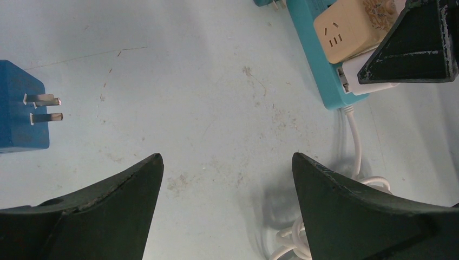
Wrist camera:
[request] Sweeping the blue power strip at x=306, y=14 away from the plug at x=26, y=100 means moving it which way in the image, left or right?
A) left
B) right
[reply] B)
[request] After mirroring the image horizontally, which of the two has the smaller x coordinate, the plug at x=26, y=100 or the blue power strip at x=306, y=14?
A) the blue power strip
B) the plug
[reply] A)
[request] Rotate this image 180 degrees: would the blue power strip at x=306, y=14 then appear higher than the plug at x=26, y=100?
A) yes
B) no
[reply] B)
[request] If rows were numbered upward starting from the bottom edge, which of the blue power strip at x=306, y=14 or the plug at x=26, y=100 would be in a higher-numbered row?
A) the blue power strip
B) the plug
[reply] A)
